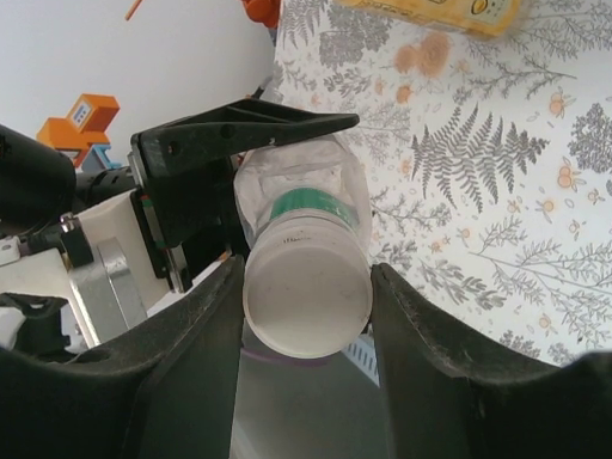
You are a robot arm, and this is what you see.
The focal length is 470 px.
straight-line distance the point at <139, 103> to the white cap at <304, 299> (cm): 71
the point at <171, 409>/the white cap at <304, 299> farther from lens: white cap at <304, 299>
range to the point at <304, 219> (cm): 15
camera-to-point at <6, 190> distance (cm): 24
